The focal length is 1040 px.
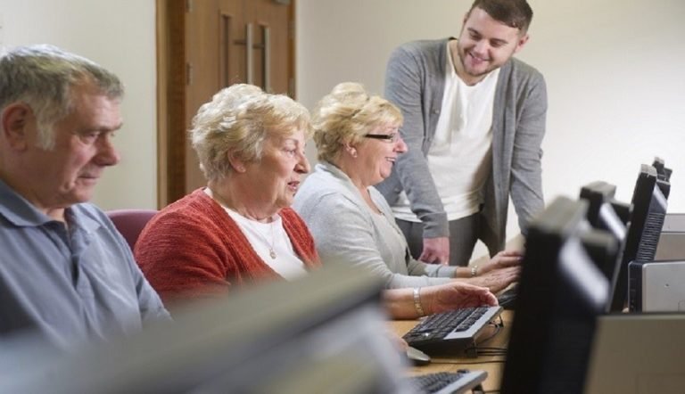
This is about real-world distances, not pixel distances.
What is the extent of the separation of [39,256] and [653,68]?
15.2 ft

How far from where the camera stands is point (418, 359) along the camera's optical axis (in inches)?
78.5

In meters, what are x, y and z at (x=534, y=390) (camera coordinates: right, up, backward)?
(0.13, -0.13, -0.70)

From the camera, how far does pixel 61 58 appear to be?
1.64m

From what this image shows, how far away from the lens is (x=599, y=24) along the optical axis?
18.6 feet

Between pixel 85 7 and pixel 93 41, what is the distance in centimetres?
12

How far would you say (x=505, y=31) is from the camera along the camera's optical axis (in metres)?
3.36

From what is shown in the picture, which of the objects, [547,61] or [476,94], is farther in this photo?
[547,61]

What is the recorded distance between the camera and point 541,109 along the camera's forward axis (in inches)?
146

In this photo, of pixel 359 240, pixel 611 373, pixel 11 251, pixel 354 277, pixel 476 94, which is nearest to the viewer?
pixel 354 277

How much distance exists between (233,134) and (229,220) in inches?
8.4

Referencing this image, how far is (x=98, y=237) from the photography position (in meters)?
1.79

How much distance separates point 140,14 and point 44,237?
2393 mm

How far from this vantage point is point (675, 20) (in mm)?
5594

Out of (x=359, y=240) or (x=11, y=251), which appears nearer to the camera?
(x=11, y=251)

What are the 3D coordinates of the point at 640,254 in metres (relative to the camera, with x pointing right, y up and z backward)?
(0.69, -0.13, -2.42)

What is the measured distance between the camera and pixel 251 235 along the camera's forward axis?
231 cm

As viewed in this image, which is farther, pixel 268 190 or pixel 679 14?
pixel 679 14

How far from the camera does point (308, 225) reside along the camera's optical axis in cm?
273

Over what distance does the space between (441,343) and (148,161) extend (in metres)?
2.15

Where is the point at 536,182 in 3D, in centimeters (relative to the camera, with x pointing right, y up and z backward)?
(70, 5, -378)

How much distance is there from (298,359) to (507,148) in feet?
10.7

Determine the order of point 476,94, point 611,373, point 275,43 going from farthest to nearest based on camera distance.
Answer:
point 275,43 → point 476,94 → point 611,373
